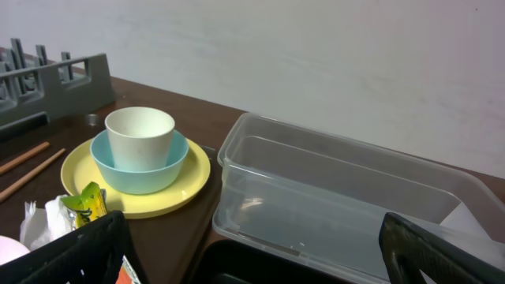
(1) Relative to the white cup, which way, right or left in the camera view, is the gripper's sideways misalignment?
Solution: Right.
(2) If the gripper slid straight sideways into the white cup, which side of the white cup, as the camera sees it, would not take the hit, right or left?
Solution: Left.
